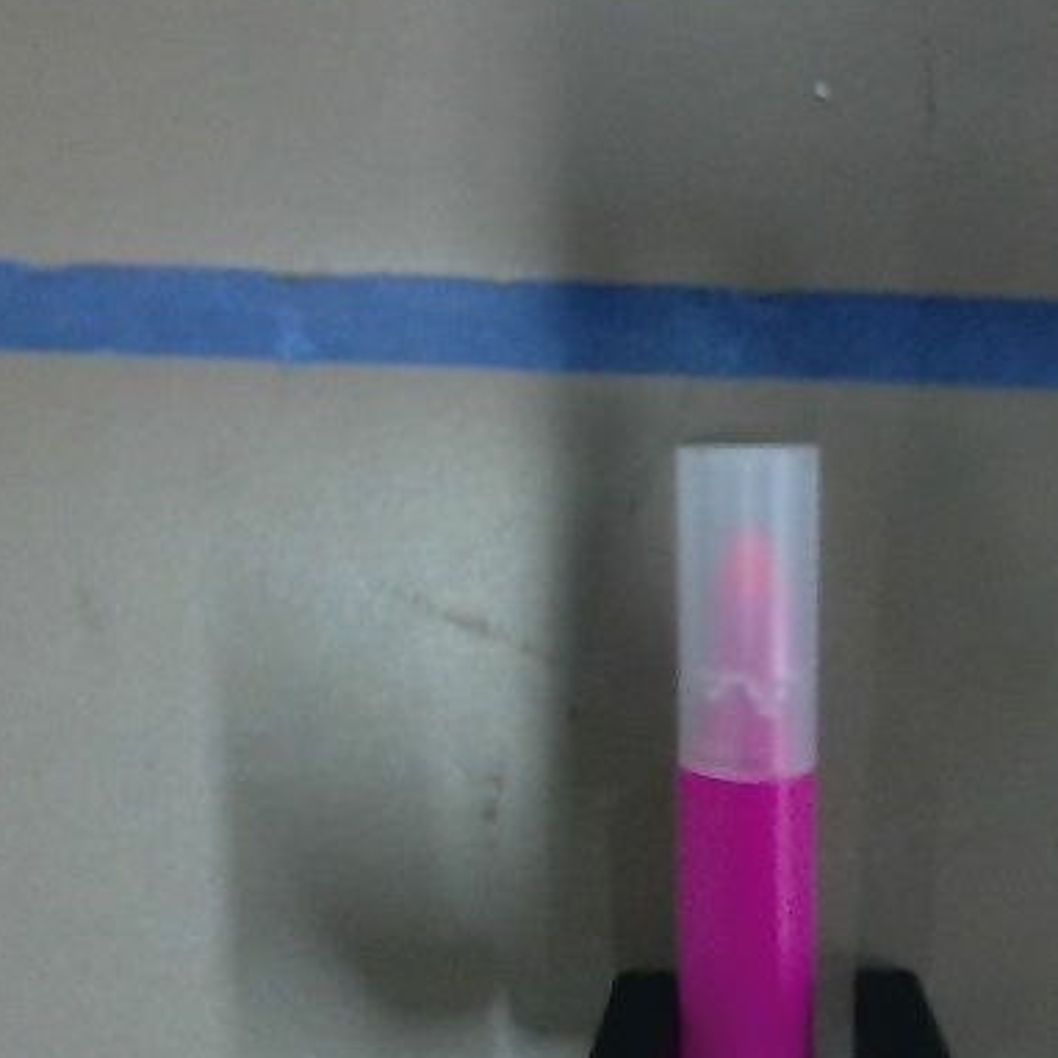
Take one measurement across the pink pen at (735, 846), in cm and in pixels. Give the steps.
Actual span ≈ 1.5 cm
Edges: (679, 846), (812, 846)
Span in pixels = 812 − 679 = 133 px
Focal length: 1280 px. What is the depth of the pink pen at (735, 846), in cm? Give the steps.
Depth = focal length × actual span / span in pixels = 1280 × 1.5 / 133 = 14.4 cm
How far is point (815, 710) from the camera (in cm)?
15.0
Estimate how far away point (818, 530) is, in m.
0.147
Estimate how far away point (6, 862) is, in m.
0.149
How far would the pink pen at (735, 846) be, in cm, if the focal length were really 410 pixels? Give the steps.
Depth = focal length × actual span / span in pixels = 410 × 1.5 / 133 = 4.6 cm
